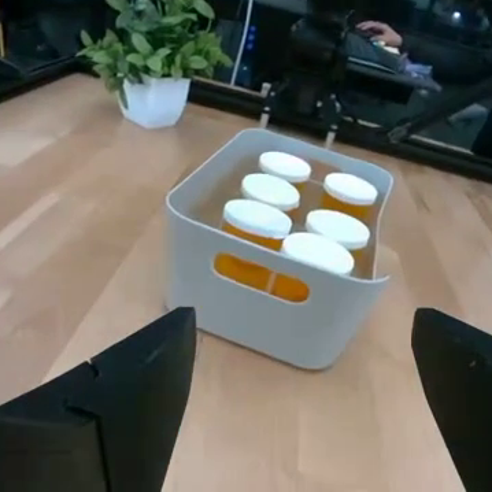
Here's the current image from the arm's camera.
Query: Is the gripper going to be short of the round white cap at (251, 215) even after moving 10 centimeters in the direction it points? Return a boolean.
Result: true
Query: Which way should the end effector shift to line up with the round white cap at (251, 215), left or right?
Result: left
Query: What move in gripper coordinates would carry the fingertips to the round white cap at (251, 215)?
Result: left by 1.1 centimeters, down by 2.3 centimeters, forward by 18.4 centimeters
